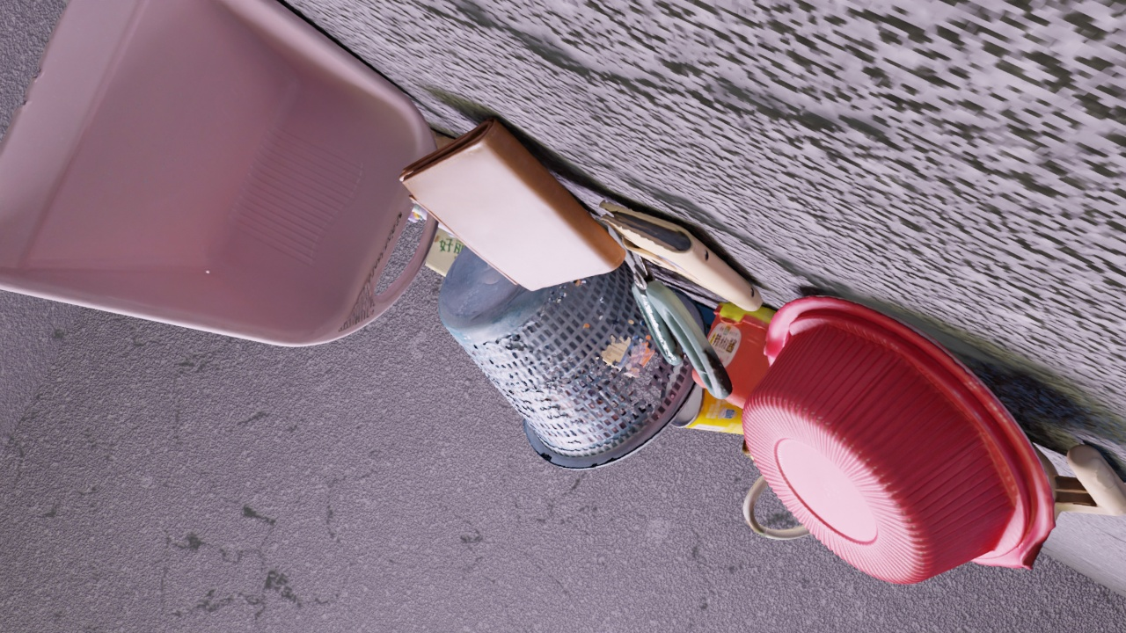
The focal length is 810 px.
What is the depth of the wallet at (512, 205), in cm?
54.9
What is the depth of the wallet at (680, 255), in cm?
54.4
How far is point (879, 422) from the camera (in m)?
0.434
